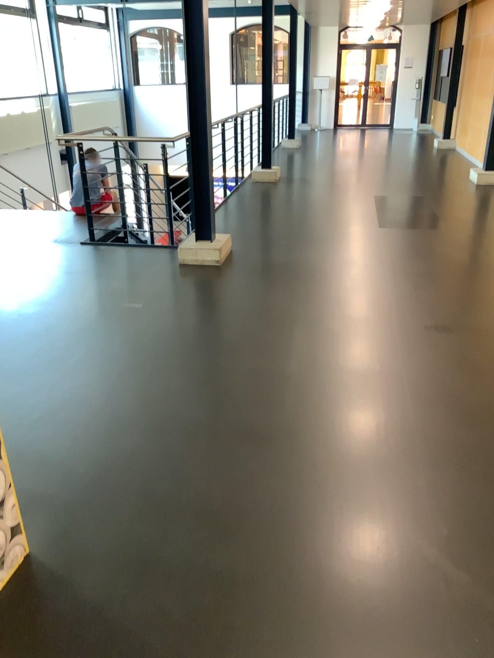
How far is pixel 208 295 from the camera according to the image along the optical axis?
159 inches

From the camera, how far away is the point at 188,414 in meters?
2.66

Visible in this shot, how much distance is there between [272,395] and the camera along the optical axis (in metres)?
2.79

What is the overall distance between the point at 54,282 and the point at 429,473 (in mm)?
3229

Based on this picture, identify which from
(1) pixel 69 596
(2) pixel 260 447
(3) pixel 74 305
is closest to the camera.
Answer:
(1) pixel 69 596

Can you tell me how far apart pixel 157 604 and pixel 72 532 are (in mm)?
461

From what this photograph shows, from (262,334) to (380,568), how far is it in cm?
183

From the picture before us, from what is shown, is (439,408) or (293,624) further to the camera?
(439,408)

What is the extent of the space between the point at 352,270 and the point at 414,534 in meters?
2.81

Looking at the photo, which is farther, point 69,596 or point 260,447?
point 260,447

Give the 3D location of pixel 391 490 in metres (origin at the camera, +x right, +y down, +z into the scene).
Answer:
(0.57, 0.66, 2.15)

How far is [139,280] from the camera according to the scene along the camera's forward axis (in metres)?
4.37

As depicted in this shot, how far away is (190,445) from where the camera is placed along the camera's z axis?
244 cm

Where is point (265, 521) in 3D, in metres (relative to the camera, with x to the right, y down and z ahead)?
(0.07, 0.74, 2.02)

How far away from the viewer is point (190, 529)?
1.99 m

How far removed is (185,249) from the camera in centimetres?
483

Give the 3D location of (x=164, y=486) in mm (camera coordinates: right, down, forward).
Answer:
(-325, 657, 2197)

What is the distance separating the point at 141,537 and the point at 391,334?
2078 millimetres

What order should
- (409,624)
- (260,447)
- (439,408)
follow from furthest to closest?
(439,408)
(260,447)
(409,624)

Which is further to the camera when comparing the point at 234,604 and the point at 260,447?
the point at 260,447

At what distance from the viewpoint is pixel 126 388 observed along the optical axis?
287 centimetres

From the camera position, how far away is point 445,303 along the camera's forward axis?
12.7ft

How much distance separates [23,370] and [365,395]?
1.88 meters
